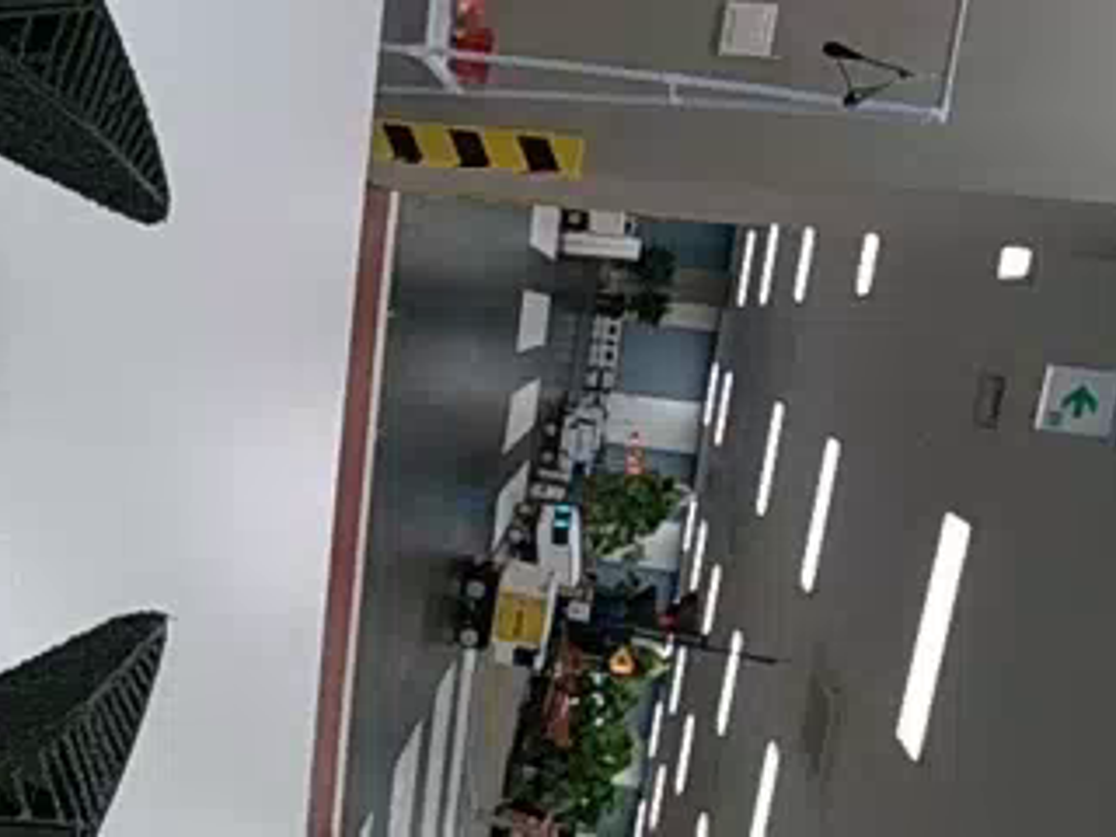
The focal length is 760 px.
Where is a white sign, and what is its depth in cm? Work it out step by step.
Pixel: (1079, 409)
Opposite edges: (1077, 435), (1085, 369)
Size in the image = sqrt((1085 - 1077)**2 + (435 - 369)**2) = 66 px
Real size ~ 22.6 cm
Depth = focal length * real size / size in the image = 760 * 22.6 / 66 = 260.2 cm
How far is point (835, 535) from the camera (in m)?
5.648
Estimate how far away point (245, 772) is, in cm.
46.5
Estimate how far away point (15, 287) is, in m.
0.241
